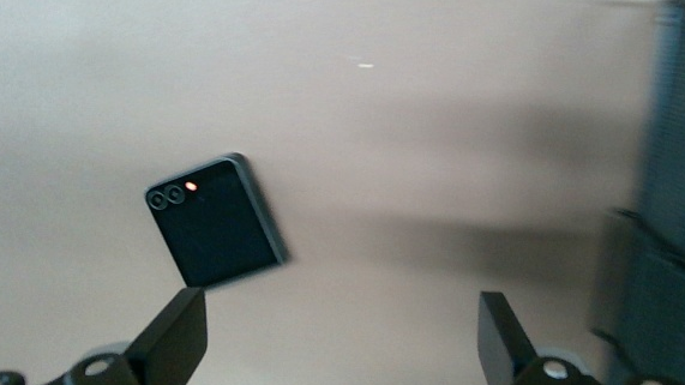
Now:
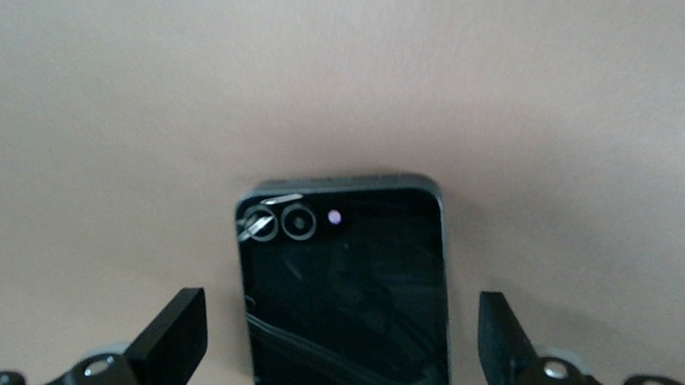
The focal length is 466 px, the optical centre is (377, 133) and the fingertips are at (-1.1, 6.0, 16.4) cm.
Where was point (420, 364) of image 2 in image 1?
[257, 245]
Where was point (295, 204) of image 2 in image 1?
[169, 185]
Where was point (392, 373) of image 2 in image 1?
[250, 255]
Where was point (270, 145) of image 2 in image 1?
[150, 158]
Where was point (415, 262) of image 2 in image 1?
[236, 197]
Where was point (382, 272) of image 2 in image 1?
[223, 208]
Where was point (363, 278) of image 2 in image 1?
[213, 212]
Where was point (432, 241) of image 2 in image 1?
[239, 184]
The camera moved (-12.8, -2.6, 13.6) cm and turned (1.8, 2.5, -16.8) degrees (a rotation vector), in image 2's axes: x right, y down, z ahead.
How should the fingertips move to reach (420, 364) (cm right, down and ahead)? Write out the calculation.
Match in image 1: (257, 245)
Lens distortion: small
Corrected for the turn = (257, 245) rotated by (-1.8, -2.5, 16.8) degrees = (204, 219)
Parallax in x = 204 - 420 = -216 px
Pixels from centre = 204 - 377 = -173 px
Depth = (focal length * move right - pixels from centre * move ahead) / parallax = (466 * (-12.8) - (-173) * 13.6) / (-216) = (-5964.8 - (-2352.8)) / (-216) = -3612 / (-216) = 16.7 cm
Right of the camera = (x - centre x) * depth / focal length = (420 - 377) * 16.7 / 466 = 1.5 cm
Down from the camera = (y - centre y) * depth / focal length = (364 - 133) * 16.7 / 466 = 8.3 cm
Offset = (right, down, depth) - fingertips = (1.5, 8.3, 16.7) - (-1.1, 6.0, 16.4) = (2.6, 2.3, 0.3) cm
If I closed now, would that point be between the fingertips? no
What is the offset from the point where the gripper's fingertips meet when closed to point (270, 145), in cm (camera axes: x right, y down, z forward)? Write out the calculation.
Match in image 1: (150, 158)
Lens distortion: small
Corrected for the turn = (150, 158) rotated by (-1.8, -2.5, 16.8) degrees = (125, 102)
Parallax in x = 125 - 270 = -145 px
Pixels from centre = 125 - 377 = -252 px
Depth = (focal length * move right - pixels from centre * move ahead) / parallax = (466 * (-12.8) - (-252) * 13.6) / (-145) = (-5964.8 - (-3427.2)) / (-145) = -2537.6 / (-145) = 17.5 cm
Right of the camera = (x - centre x) * depth / focal length = (270 - 377) * 17.5 / 466 = -4.0 cm
Down from the camera = (y - centre y) * depth / focal length = (145 - 133) * 17.5 / 466 = 0.5 cm
Offset = (right, down, depth) - fingertips = (-4.0, 0.5, 17.5) - (-1.1, 6.0, 16.4) = (-2.9, -5.5, 1.1) cm
If I closed now, would that point be between the fingertips? no
